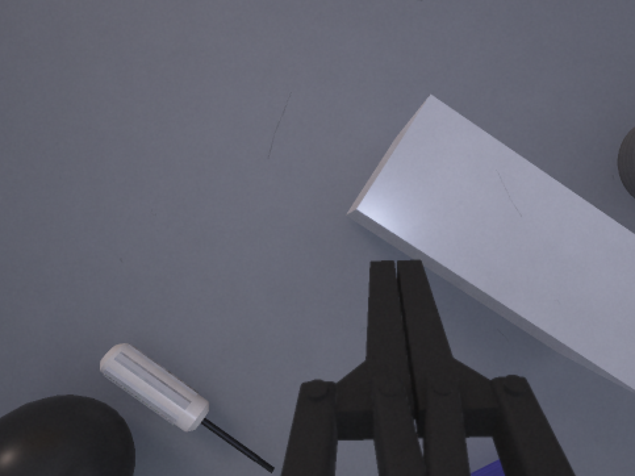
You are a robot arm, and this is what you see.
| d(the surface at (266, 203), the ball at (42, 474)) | 14.4 centimetres. |
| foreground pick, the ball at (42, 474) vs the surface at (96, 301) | The ball at (42, 474). |
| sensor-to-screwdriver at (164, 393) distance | 21.9 centimetres. |
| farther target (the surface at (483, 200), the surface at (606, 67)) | The surface at (606, 67). |
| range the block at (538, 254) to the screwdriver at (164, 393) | 18.5 centimetres. |
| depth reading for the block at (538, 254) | 15.3 centimetres. |
